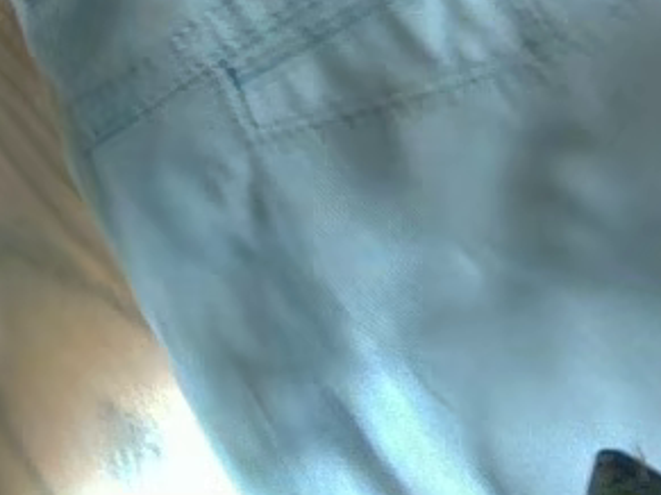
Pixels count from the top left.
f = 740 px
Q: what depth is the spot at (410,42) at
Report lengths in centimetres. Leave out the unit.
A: 17.2
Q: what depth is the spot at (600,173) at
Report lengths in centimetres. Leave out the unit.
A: 16.3
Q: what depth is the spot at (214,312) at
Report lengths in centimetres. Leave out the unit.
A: 19.4
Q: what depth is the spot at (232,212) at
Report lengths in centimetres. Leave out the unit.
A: 18.9
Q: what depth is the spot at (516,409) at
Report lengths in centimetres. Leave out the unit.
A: 17.3
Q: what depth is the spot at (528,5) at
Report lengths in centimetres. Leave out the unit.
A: 16.4
